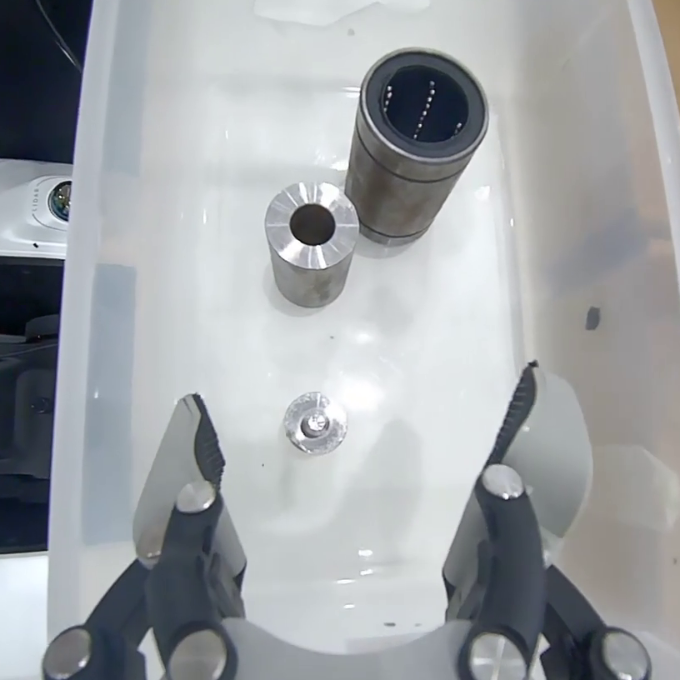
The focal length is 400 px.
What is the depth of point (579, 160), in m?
0.173
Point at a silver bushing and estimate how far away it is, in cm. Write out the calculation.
Position in the image: (311, 252)
Opposite edges: (268, 245), (356, 245)
Size in the image = 356 - 268 = 88 px
True size ≈ 3.5 cm
Distance from the camera = focal length * true size / size in the image = 400 * 3.5 / 88 = 15.9 cm
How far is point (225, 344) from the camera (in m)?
0.201
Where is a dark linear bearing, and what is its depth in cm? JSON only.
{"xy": [416, 142], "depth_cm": 14.8}
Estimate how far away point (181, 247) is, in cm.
20.3
